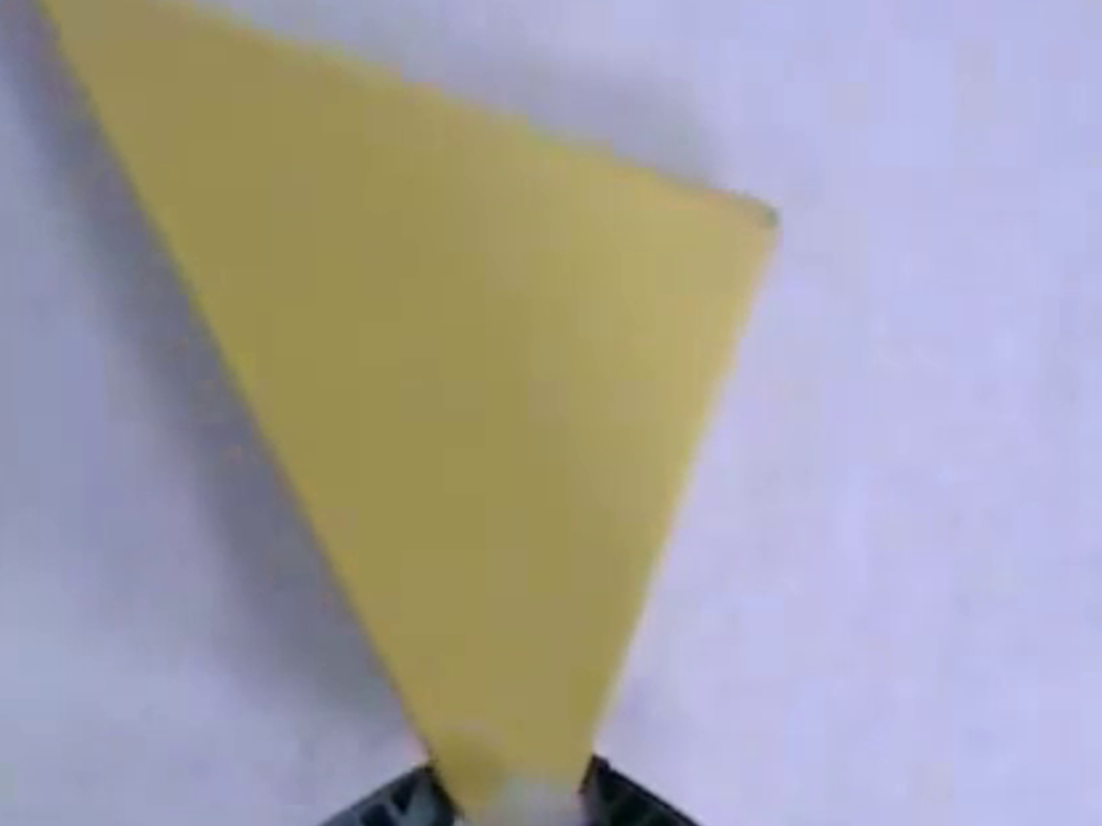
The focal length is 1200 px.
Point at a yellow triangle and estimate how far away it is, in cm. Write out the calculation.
Location: (471, 314)
Endpoints: (269, 442), (738, 197)
Size in the image = √((738 − 269)² + (442 − 197)²) = 529 px
Real size ≈ 4.8 cm
Distance from the camera = focal length × real size ÷ size in the image = 1200 × 4.8 ÷ 529 = 10.9 cm
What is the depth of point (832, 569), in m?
0.13
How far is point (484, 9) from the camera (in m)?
0.11
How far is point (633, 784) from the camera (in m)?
0.12
